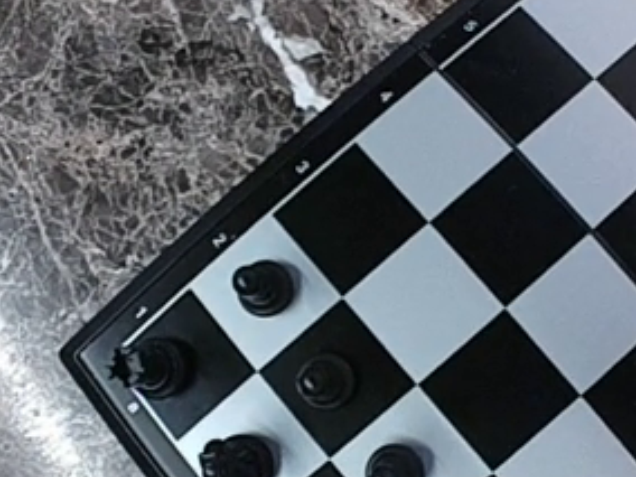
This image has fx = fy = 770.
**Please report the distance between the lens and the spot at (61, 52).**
about 261 millimeters

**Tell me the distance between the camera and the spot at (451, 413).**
about 200 millimeters

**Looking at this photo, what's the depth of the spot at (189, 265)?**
about 221 millimeters

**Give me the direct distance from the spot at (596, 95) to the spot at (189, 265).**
about 127 millimeters

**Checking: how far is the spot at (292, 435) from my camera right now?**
about 207 millimeters

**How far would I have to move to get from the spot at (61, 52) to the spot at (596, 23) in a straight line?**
about 180 millimeters

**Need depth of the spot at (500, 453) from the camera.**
about 196 millimeters

